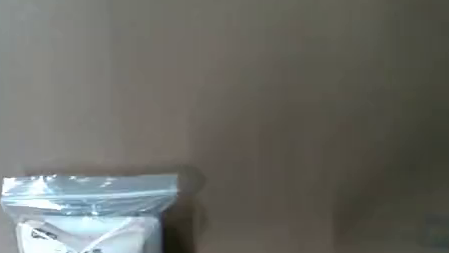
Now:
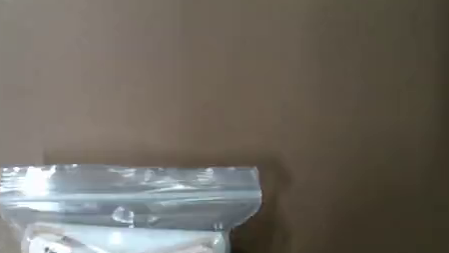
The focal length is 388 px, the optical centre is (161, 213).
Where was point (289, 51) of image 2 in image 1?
[196, 89]
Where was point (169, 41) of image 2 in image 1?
[111, 85]
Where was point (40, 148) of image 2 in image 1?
[22, 166]
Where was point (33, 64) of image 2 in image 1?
[16, 104]
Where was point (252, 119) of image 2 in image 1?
[173, 138]
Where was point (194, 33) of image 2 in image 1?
[128, 78]
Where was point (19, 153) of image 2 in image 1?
[8, 168]
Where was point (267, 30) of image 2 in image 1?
[180, 75]
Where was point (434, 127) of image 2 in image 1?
[302, 140]
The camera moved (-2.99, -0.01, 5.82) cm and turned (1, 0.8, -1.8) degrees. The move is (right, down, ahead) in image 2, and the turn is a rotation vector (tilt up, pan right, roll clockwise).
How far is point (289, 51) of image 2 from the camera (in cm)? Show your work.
Match in image 1: (196, 89)
Lens distortion: small
With the camera's turn undone = (196, 89) rotated by (-1, -0.8, 1.8) degrees = (194, 98)
Disparity in x = 194 - 289 = -95 px
Pixels from centre = 194 - 161 = 33 px
Depth = (focal length × move right - pixels from centre × move ahead) / disparity = (388 × (-2.99) - 33 × 5.82) / (-95) = (-1160.12 - 192.06) / (-95) = -1352.18 / (-95) = 14.2 cm
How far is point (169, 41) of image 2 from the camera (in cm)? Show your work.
Match in image 1: (111, 85)
Lens distortion: small
With the camera's turn undone = (111, 85) rotated by (-1, -0.8, 1.8) degrees = (110, 91)
Disparity in x = 110 - 169 = -59 px
Pixels from centre = 110 - 161 = -51 px
Depth = (focal length × move right - pixels from centre × move ahead) / disparity = (388 × (-2.99) - (-51) × 5.82) / (-59) = (-1160.12 - (-296.82)) / (-59) = -863.3 / (-59) = 14.6 cm
